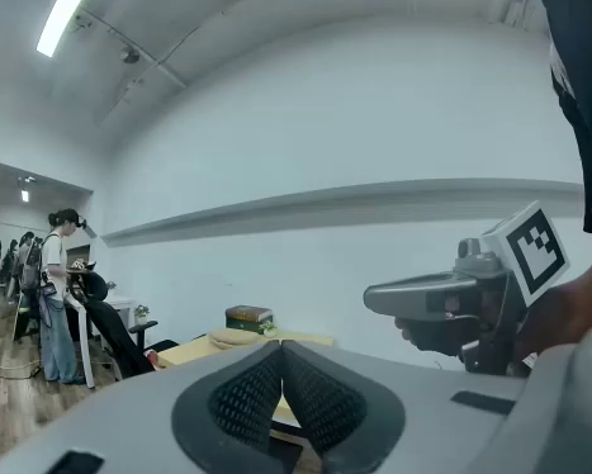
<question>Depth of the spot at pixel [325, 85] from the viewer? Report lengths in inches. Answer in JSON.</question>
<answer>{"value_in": 41.4}</answer>
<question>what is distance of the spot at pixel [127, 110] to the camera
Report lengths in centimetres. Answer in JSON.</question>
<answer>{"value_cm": 172.8}</answer>
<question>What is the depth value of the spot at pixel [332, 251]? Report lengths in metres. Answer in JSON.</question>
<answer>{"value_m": 1.041}</answer>
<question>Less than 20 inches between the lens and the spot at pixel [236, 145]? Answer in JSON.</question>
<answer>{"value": false}</answer>
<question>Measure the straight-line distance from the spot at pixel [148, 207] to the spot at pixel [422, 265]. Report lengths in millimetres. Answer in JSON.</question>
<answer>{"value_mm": 2088}</answer>
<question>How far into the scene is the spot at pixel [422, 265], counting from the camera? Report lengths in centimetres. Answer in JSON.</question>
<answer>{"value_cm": 88.5}</answer>
